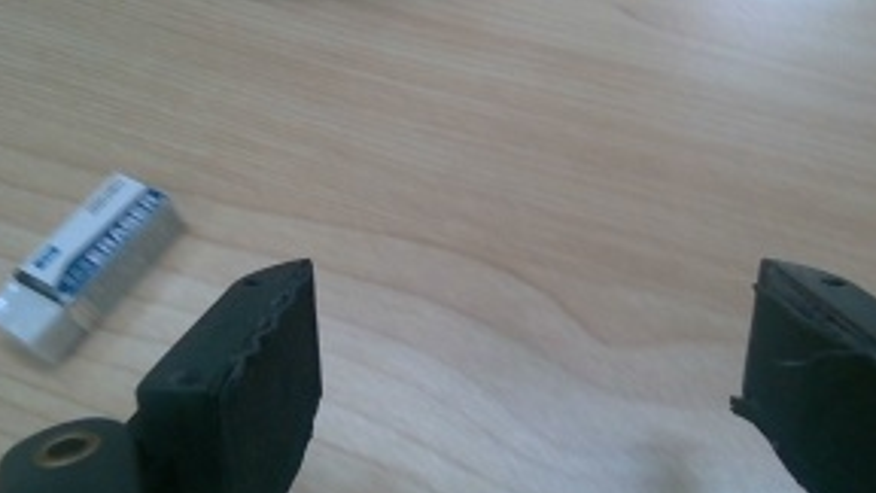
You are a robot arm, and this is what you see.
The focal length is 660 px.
### Does a 4 cm opening suffice to grasp the white eraser at <71, 278> across its width? (Y/N)
Y

### What would a ruler say the white eraser at <71, 278> is, lengthwise?
4.2 cm or so.

